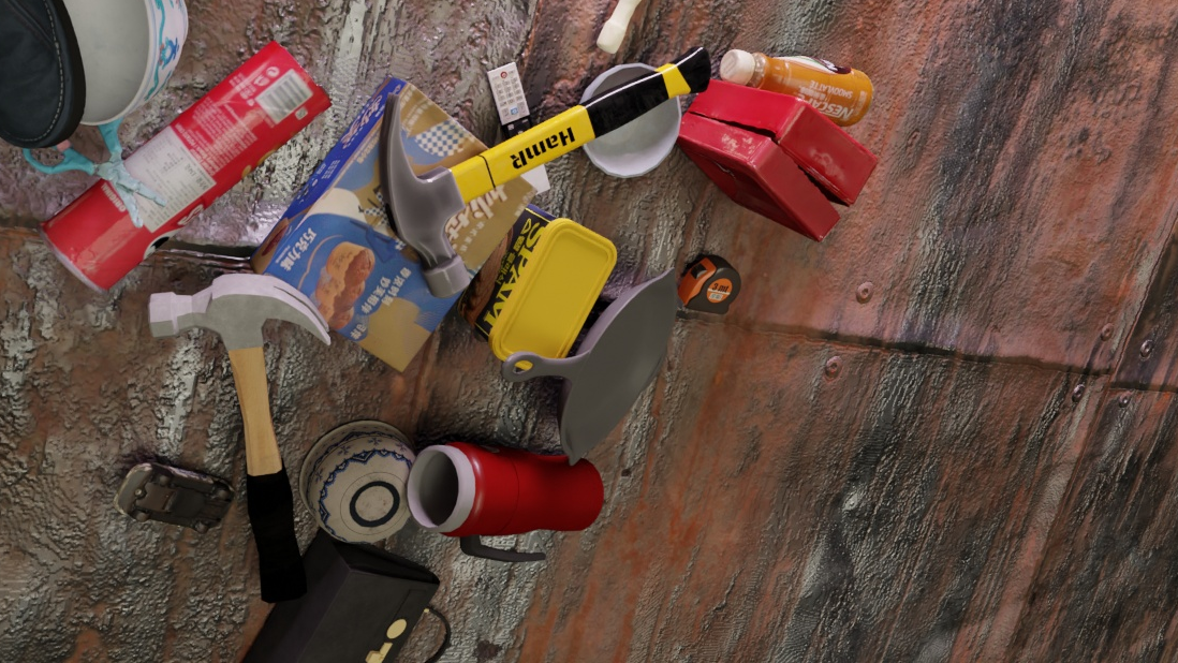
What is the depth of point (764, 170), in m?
0.888
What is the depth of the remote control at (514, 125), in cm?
90.4
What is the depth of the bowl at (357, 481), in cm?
92.2
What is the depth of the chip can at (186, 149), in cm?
76.9
